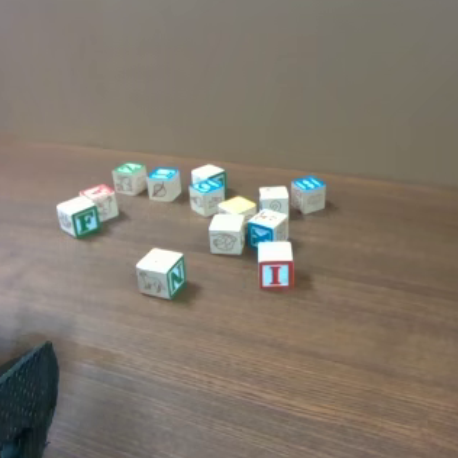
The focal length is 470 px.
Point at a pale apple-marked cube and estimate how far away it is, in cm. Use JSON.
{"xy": [77, 210], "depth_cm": 48.8}
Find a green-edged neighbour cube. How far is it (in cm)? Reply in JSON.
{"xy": [209, 171], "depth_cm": 57.0}
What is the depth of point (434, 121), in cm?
57.5
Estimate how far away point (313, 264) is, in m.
0.447
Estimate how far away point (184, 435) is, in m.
0.283
